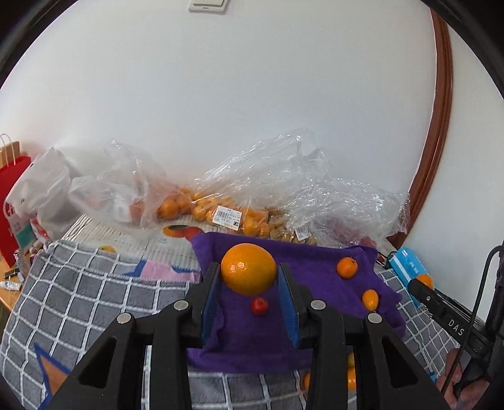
Q: Which way, up or down in the image, would the purple towel at 244,342 have to slide to end up at the large round orange at 247,266?
A: Up
Q: If the robot picked up the large round orange at 247,266 and set it down at the purple towel at 244,342, would the object move farther from the camera or closer to the camera?
A: Farther
Q: Is the large round orange at 247,266 too wide for gripper fingers that max out at 50 mm?
A: Nope
